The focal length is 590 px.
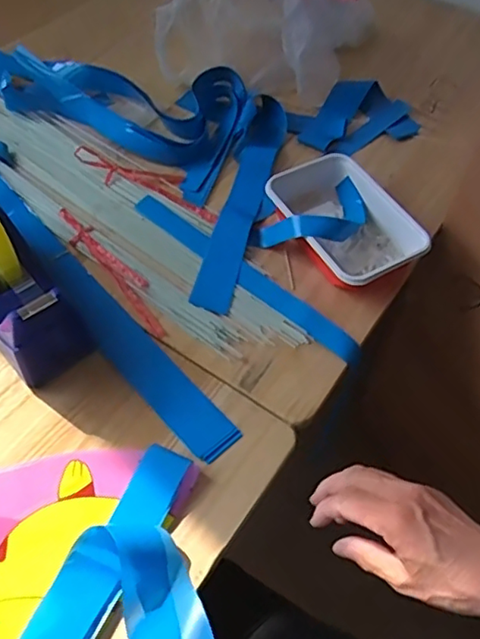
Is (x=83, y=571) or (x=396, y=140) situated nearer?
(x=83, y=571)

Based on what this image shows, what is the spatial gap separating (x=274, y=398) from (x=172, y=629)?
20.6 cm

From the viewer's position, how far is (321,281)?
2.049ft

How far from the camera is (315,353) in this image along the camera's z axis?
0.574 metres

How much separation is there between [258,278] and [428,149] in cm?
32.4

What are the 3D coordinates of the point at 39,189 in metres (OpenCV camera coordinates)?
(-0.229, -0.148, 0.675)

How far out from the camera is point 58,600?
1.415 ft

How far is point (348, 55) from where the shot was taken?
826 millimetres

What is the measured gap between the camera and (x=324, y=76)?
800 millimetres

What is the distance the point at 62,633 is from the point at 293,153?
57.6 cm

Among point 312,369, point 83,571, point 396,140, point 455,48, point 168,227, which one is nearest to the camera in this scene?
point 83,571

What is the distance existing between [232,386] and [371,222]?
0.262m

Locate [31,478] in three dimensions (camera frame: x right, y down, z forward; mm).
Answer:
(-174, 133, 496)

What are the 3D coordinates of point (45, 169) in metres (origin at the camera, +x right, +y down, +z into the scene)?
(-0.229, -0.176, 0.693)

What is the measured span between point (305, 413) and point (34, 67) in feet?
1.925

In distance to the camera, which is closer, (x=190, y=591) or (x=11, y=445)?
(x=190, y=591)

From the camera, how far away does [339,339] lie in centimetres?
58.2

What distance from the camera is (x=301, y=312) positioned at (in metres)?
0.591

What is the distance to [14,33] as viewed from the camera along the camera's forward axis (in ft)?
2.672

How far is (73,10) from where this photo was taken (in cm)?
82.9

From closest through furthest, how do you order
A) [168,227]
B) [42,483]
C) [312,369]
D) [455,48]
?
1. [42,483]
2. [312,369]
3. [168,227]
4. [455,48]

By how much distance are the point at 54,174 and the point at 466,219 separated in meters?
0.470

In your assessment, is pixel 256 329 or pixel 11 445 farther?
pixel 256 329
